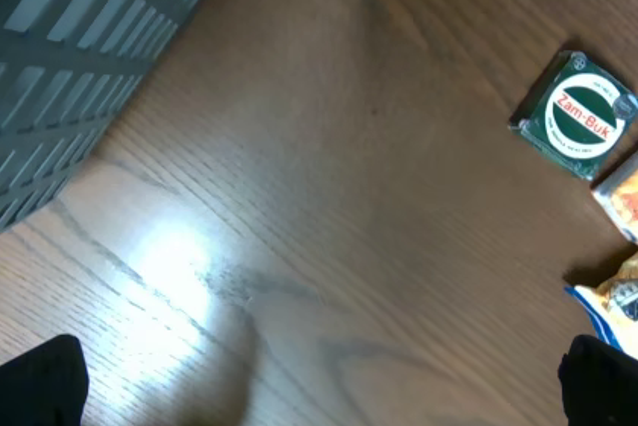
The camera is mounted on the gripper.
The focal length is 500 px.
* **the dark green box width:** 6.5 cm
